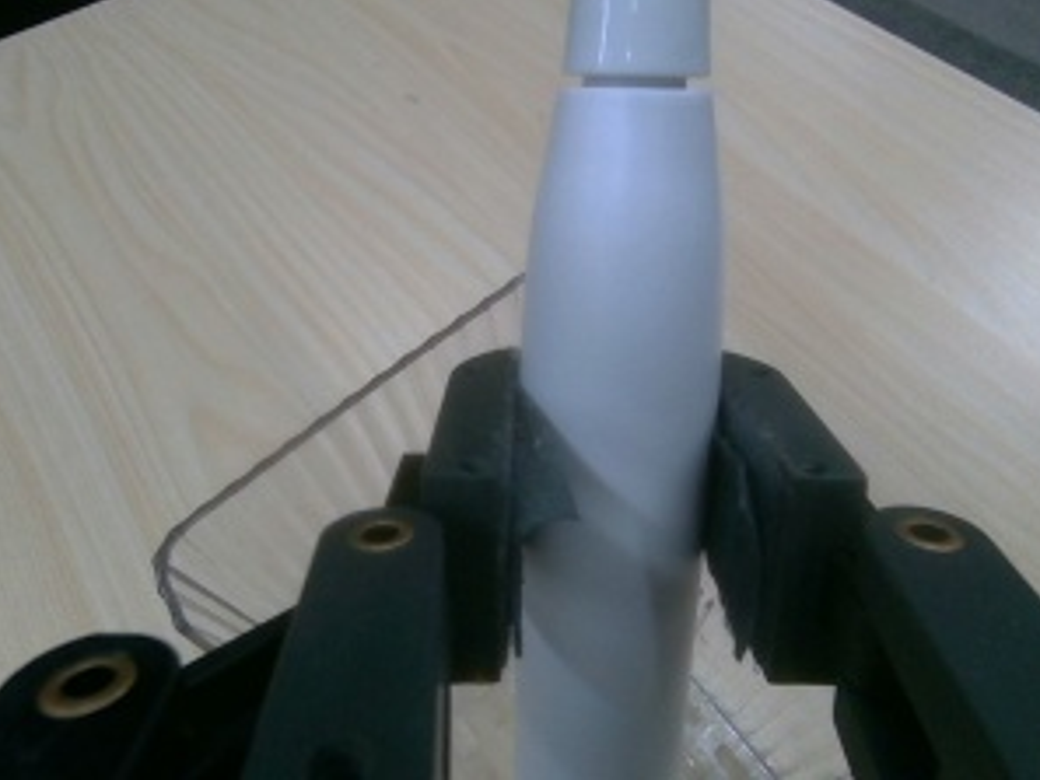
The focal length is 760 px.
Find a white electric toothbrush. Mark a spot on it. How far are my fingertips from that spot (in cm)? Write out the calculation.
Where the fingertips would meet: at (597, 418), depth ≈ 11.2 cm
White electric toothbrush: at (618, 369), depth ≈ 8.5 cm
Forward = object depth − fingertip depth = 8.5 − 11.2 = -2.7 cm
Right of the fingertips ≈ 0.0 cm
Down from the fingertips ≈ -0.8 cm
Total distance = √(forward² + right² + down²) = √((-2.7)² + 0.0² + (-0.8)²) = 2.8 cm
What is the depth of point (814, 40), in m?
0.364
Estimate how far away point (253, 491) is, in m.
0.244
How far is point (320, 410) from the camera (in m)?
0.261
